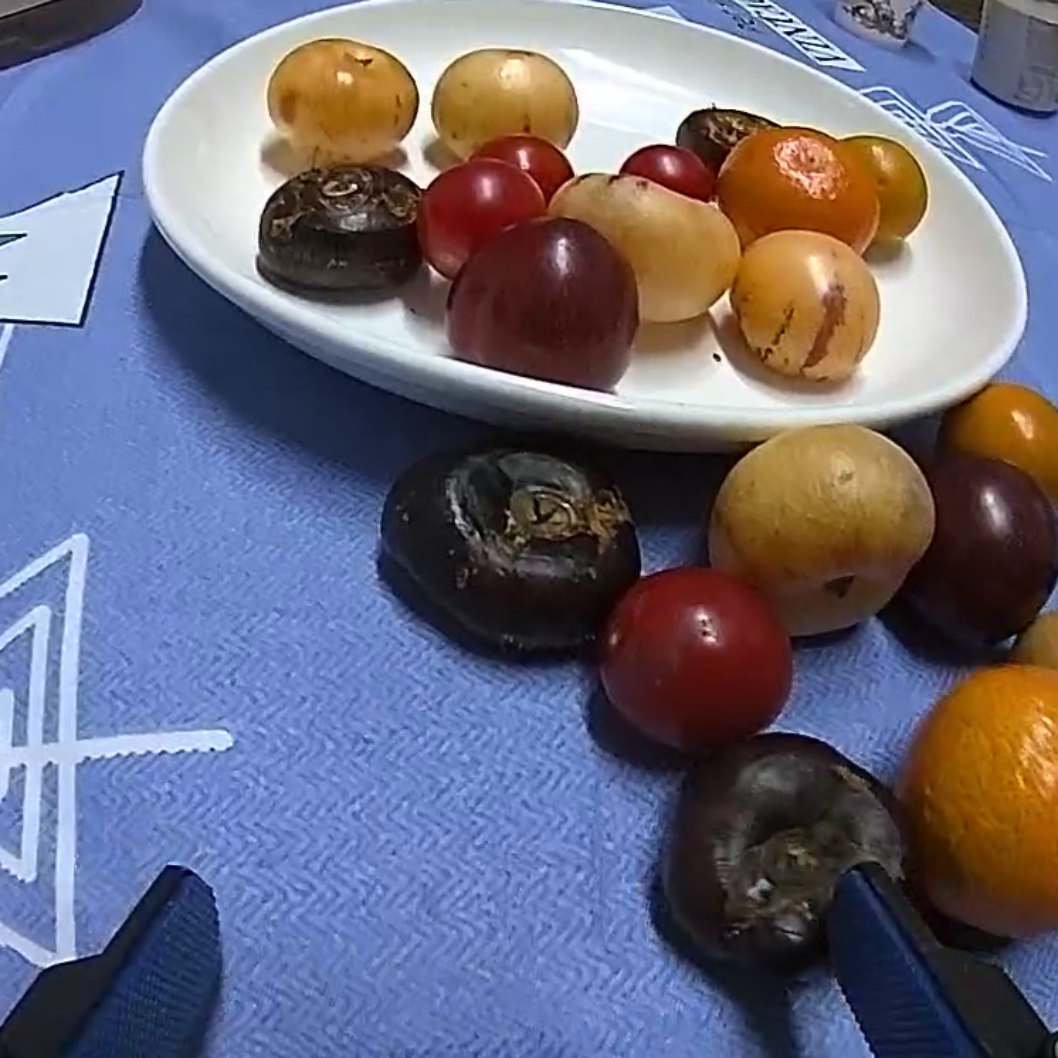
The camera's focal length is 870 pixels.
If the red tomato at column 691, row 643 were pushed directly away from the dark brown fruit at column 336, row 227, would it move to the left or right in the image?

Right

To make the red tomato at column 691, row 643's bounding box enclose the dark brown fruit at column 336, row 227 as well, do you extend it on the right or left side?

Left

